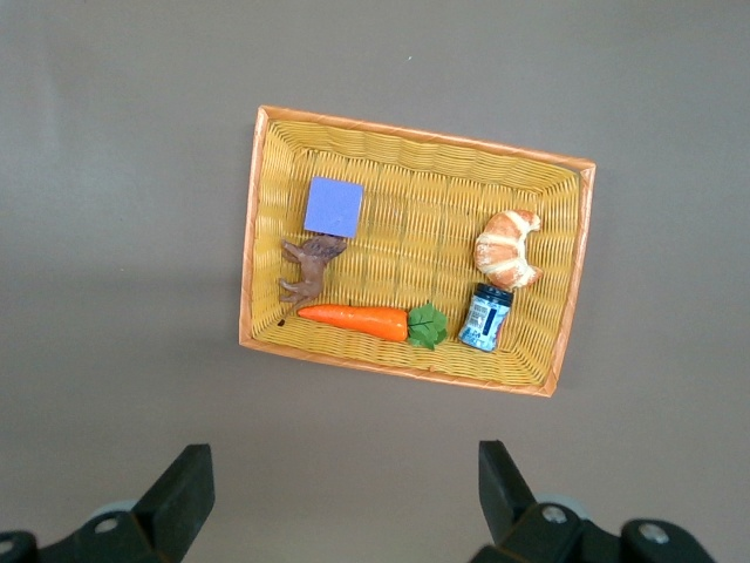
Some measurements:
Width of the yellow wicker tray please. Use centimetres. Tell me briefly.
About 39.7 centimeters.
Work out how far the yellow wicker tray is from the camera's viewpoint. Use centimetres. Answer in a sentence.
The yellow wicker tray sits about 57.9 centimeters away.
